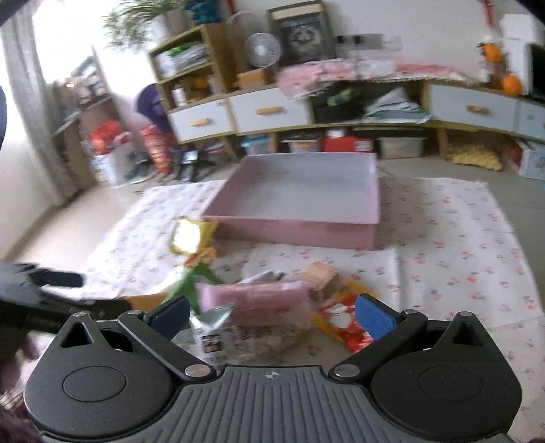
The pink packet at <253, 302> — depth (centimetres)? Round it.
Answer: Roughly 22 centimetres.
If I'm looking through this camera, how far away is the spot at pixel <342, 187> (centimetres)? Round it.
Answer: Roughly 45 centimetres.
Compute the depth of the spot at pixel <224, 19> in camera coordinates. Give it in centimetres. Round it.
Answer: Roughly 100 centimetres.
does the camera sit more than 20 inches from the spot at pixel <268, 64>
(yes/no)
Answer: Yes.
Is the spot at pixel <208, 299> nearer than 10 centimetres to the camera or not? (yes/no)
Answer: No.
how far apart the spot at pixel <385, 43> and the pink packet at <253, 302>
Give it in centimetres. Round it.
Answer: Roughly 133 centimetres.
